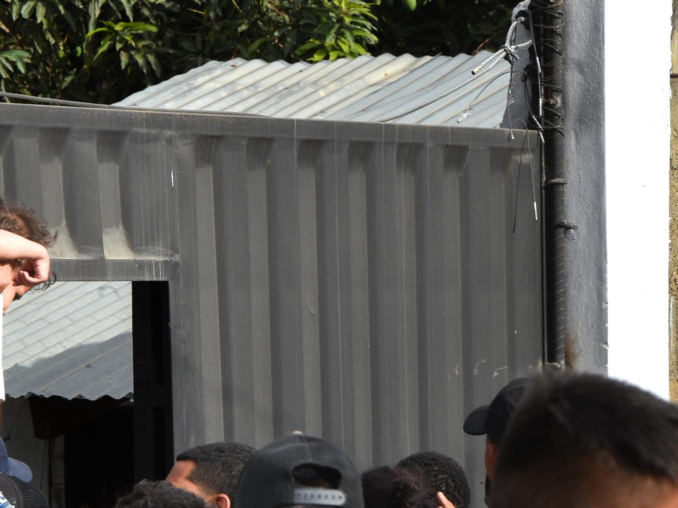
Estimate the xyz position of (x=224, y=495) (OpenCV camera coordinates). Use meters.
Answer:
(-0.32, 0.67, 10.06)

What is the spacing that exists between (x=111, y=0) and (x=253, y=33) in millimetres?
1139

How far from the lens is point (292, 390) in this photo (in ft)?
48.9

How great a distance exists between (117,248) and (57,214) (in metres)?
0.34

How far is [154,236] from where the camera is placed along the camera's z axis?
1430cm

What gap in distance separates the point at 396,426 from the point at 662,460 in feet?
37.6

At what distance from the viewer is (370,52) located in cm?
2889

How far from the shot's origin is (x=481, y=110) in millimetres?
17656

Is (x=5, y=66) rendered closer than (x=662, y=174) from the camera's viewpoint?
No

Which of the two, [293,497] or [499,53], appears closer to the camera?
[293,497]

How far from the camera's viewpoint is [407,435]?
15538 millimetres

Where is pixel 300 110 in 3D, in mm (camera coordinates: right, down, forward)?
(-201, -753, 19215)

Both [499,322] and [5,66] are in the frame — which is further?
[5,66]

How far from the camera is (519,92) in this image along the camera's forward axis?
16.8 meters

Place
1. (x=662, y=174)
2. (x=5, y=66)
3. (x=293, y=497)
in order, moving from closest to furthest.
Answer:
1. (x=293, y=497)
2. (x=662, y=174)
3. (x=5, y=66)

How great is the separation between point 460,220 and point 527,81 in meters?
0.98

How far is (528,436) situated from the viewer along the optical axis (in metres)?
4.15

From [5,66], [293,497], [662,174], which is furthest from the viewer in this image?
[5,66]

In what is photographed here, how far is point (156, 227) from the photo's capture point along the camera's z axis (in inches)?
564

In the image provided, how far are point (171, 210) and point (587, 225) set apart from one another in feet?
8.89

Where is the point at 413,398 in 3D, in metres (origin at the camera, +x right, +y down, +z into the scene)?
(0.32, 0.62, 15.62)

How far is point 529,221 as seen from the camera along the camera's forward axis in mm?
16480

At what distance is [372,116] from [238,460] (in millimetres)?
8154
